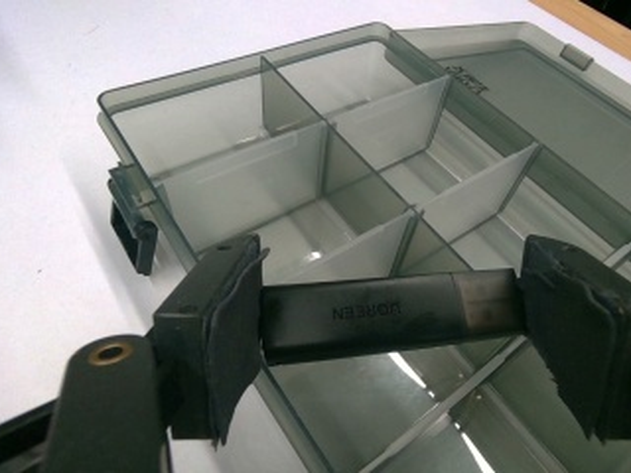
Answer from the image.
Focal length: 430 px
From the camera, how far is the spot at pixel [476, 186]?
14.5 cm.

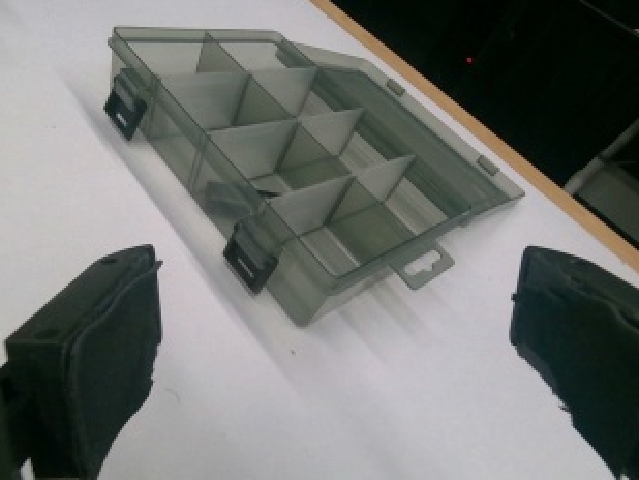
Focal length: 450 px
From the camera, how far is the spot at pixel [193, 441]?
16.0 cm.

